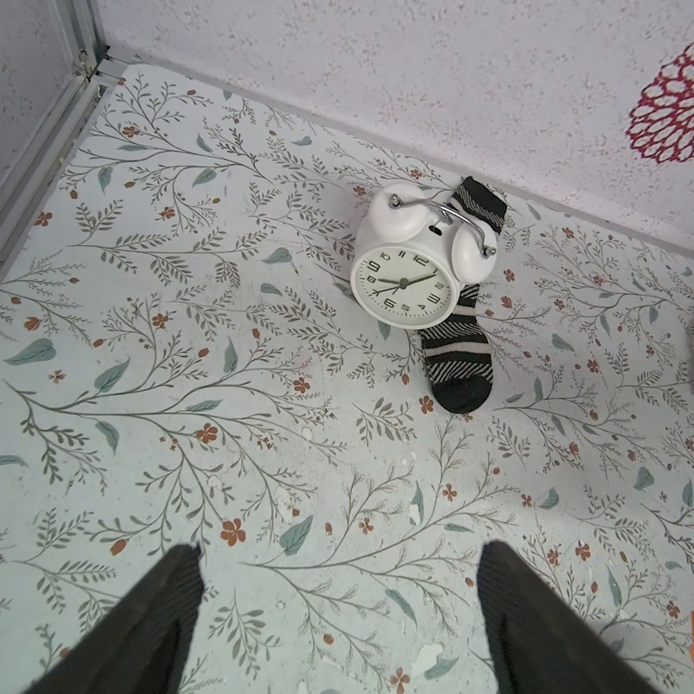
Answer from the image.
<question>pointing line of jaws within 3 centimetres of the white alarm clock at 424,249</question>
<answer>no</answer>
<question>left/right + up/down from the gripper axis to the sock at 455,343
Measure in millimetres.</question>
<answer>right 112 millimetres; down 97 millimetres</answer>
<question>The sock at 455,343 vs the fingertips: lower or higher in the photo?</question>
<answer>higher</answer>
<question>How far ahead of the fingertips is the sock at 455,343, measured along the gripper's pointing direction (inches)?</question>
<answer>12.1 inches</answer>
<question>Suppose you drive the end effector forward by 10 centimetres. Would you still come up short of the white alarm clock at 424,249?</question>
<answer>yes</answer>
